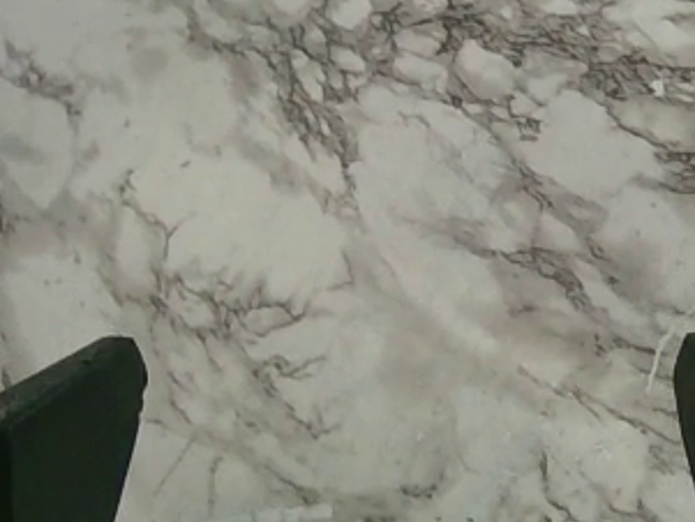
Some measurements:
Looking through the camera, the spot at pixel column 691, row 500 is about 30.9 centimetres away.
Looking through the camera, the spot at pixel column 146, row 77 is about 52.1 centimetres away.
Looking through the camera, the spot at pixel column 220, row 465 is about 40.0 centimetres away.
